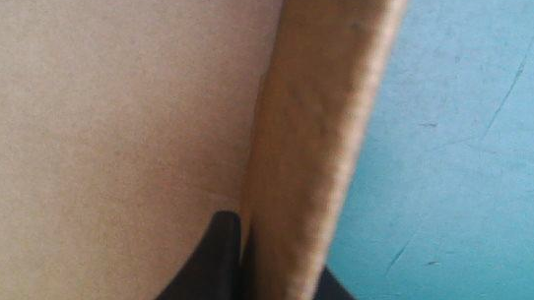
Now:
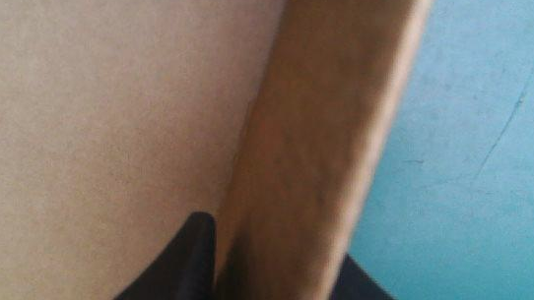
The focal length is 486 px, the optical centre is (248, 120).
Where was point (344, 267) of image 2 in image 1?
on the gripper
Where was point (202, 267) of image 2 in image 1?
on the gripper
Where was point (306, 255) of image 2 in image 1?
on the gripper
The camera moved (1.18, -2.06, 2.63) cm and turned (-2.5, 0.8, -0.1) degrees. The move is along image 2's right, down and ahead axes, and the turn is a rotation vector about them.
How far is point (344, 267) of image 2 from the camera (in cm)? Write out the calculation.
Match in image 1: it moves with the camera, so can't triangulate
Depth ~ 9.2 cm
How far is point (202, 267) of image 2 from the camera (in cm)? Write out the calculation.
Match in image 1: it moves with the camera, so can't triangulate
Depth ~ 9.8 cm
